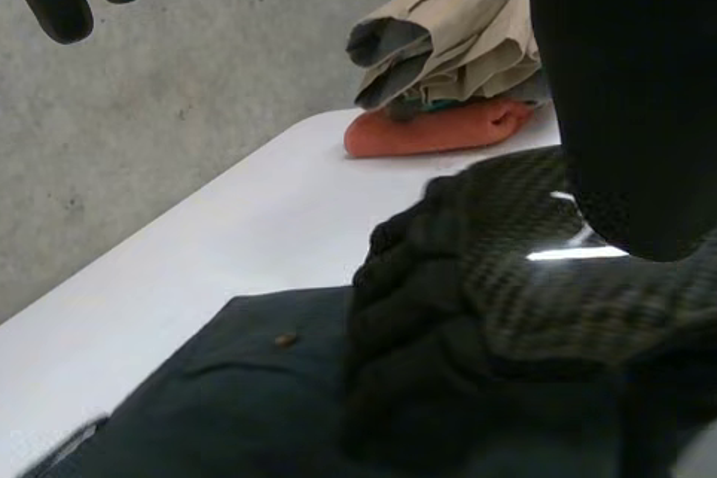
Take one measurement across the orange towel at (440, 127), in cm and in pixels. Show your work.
True size ≈ 20.9 cm
Edge pixels: (343, 139), (528, 117)
Size in pixels = √((528 − 343)² + (139 − 117)²) = 186 px
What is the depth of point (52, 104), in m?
0.698
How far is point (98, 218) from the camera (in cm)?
73.6
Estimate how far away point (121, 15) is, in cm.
76.6
